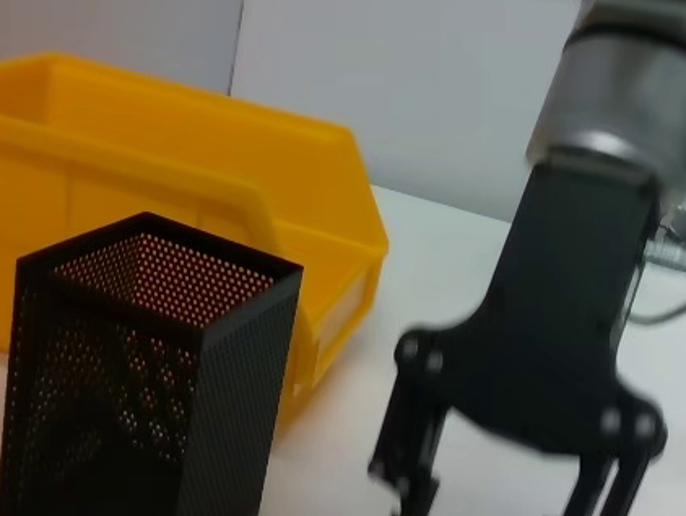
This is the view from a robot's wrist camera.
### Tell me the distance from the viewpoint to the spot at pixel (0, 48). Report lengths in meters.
Roughly 0.588m.

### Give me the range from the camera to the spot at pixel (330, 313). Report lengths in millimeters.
The spot at pixel (330, 313) sits about 470mm away.

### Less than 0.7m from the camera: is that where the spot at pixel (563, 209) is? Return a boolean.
true

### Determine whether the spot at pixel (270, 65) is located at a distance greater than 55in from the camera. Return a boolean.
false

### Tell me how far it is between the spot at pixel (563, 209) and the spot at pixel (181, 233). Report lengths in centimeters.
About 15.7cm.

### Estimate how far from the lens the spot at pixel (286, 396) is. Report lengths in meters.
I'd say 0.441m.

